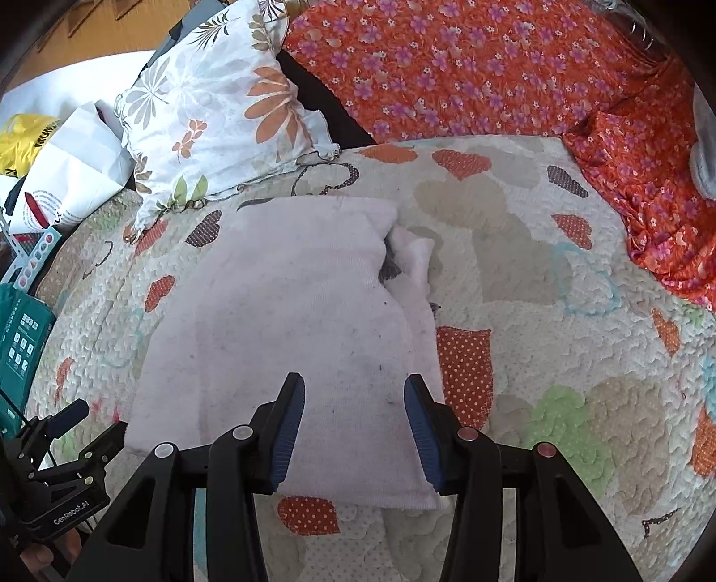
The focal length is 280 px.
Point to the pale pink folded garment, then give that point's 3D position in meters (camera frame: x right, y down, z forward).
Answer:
[291, 323], at (-0.038, 0.009, 0.167)

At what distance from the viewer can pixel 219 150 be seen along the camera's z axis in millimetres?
354

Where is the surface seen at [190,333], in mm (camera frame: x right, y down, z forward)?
(-114, 18, 167)

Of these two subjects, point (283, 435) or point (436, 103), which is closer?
point (283, 435)

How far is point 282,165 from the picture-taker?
0.389 metres

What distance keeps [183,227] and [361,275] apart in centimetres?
37.5

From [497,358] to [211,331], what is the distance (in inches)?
8.08

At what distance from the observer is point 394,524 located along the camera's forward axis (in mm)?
125

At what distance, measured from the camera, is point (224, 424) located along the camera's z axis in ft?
0.456

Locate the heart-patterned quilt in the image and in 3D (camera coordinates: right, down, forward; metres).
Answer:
[515, 251], at (0.161, -0.056, 0.236)

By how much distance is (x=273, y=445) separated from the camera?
7.2 centimetres

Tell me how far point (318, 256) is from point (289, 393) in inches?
4.60

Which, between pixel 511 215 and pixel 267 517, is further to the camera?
pixel 511 215

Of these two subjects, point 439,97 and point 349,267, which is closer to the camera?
point 349,267

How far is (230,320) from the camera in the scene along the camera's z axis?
171 mm

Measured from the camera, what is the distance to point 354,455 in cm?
12.8

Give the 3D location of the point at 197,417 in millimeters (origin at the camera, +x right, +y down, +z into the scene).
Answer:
(-96, 67, 139)

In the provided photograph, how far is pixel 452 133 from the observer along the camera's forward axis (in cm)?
41.8

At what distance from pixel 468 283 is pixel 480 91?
39.5 centimetres
